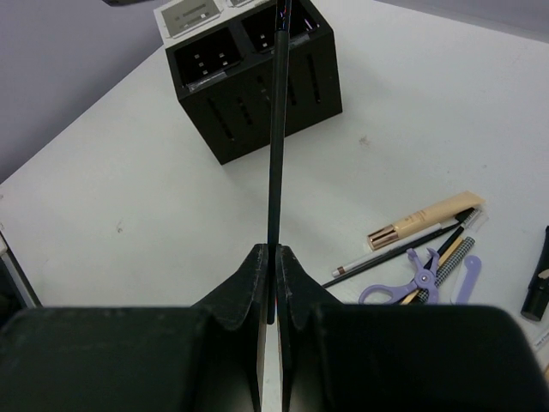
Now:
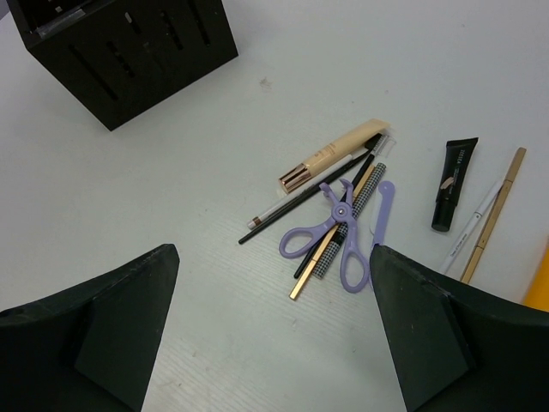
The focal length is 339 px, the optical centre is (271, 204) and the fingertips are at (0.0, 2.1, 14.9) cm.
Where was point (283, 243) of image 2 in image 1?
[363, 296]
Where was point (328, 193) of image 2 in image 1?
[414, 258]
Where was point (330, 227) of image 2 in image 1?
[411, 291]
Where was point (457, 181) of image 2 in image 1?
out of view
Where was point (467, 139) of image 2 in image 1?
out of view
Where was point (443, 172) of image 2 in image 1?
[540, 259]
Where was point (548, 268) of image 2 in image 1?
out of view
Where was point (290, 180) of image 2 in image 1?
[378, 239]
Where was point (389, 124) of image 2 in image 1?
[483, 200]
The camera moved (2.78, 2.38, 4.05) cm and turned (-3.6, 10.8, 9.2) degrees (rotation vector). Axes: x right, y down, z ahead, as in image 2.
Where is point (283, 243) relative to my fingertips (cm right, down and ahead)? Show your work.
In image 1: (363, 296)
Lens distortion: small
Without the rotation = (363, 296) rotated by (3.6, -10.8, -9.2) degrees = (308, 261)
Shift in x = 308 - 283 = 25 px
Pixels from centre = 308 - 271 = 37 px
Depth = (focal length * move right - pixels from centre * move ahead) / shift = (339 * 2.78 - 37 * 4.05) / 25 = (942.42 - 149.85) / 25 = 792.57 / 25 = 31.7 cm
Right of the camera = (x - centre x) * depth / focal length = (283 - 271) * 31.7 / 339 = 1.1 cm
Down from the camera = (y - centre y) * depth / focal length = (243 - 204) * 31.7 / 339 = 3.6 cm
Offset = (right, down, depth) - fingertips = (1.1, 3.6, 31.7) - (0.0, 2.1, 14.9) = (1.1, 1.5, 16.8) cm
Between the fingers? no
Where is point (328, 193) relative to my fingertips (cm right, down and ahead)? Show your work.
In image 1: (414, 258)
Lens distortion: small
Without the rotation = (414, 258) rotated by (3.6, -10.8, -9.2) degrees = (348, 217)
Shift in y = 217 - 193 = 24 px
Pixels from centre = 217 - 204 = 13 px
Depth = (focal length * move down - pixels from centre * move ahead) / shift = (339 * 2.38 - 13 * 4.05) / 24 = (806.82 - 52.65) / 24 = 754.17 / 24 = 31.4 cm
Right of the camera = (x - centre x) * depth / focal length = (328 - 271) * 31.4 / 339 = 5.3 cm
Down from the camera = (y - centre y) * depth / focal length = (193 - 204) * 31.4 / 339 = -1.0 cm
Offset = (right, down, depth) - fingertips = (5.3, -1.0, 31.4) - (0.0, 2.1, 14.9) = (5.3, -3.1, 16.5) cm
Between the fingers? no
